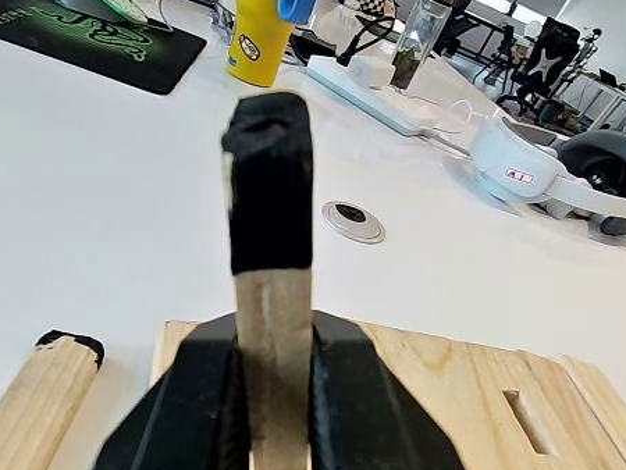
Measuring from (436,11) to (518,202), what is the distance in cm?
44.4

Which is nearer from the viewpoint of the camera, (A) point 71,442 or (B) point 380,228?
(A) point 71,442

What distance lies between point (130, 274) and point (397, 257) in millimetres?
216

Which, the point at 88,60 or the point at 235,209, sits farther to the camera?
the point at 88,60

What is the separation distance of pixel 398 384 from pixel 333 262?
0.808 feet

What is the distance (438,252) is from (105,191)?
11.12 inches

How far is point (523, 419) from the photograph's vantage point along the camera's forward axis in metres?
0.22

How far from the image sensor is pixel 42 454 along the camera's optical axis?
5.01 inches

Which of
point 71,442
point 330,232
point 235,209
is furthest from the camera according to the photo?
point 330,232

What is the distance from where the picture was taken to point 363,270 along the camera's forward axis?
322 mm

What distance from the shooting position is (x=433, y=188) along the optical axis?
531mm

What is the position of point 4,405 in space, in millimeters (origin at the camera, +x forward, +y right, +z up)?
(134, -109, -60)

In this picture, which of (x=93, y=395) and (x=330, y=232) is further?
(x=330, y=232)

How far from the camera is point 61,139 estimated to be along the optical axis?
1.019ft

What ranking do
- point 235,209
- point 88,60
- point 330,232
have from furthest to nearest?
1. point 88,60
2. point 330,232
3. point 235,209

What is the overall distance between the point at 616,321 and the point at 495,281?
0.426ft

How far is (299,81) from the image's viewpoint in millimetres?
705

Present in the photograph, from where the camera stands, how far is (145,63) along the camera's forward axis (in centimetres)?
50.7

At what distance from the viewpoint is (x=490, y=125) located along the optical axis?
60.1 cm

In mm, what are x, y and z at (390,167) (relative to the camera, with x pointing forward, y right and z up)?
(532, 91, 78)

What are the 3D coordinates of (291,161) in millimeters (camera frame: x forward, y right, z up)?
(64, -3, 11)

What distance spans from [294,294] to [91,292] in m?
0.18

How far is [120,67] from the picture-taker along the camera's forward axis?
0.47 meters
